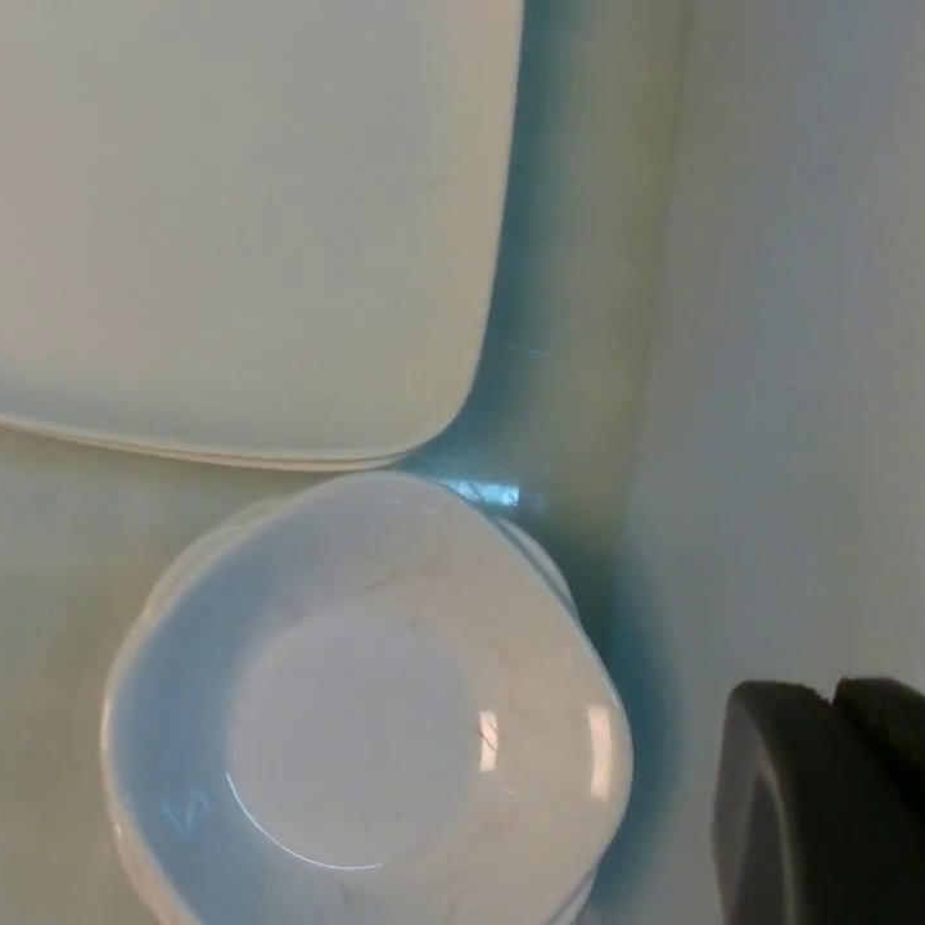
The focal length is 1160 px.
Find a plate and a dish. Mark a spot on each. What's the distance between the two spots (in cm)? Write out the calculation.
Plate: pixel (99, 222), depth: about 34.0 cm
Dish: pixel (368, 749), depth: about 32.6 cm
Difference across the image: about 17.0 cm
Depth difference = 34.0 - 32.6 = 1.4 cm
Straight-line distance = sqrt(difference across the image^2 + depth difference^2) = sqrt(17.0^2 + 1.4^2) = 17.1 cm
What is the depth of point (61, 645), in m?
0.339
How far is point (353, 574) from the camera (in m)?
0.320
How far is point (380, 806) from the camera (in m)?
0.324
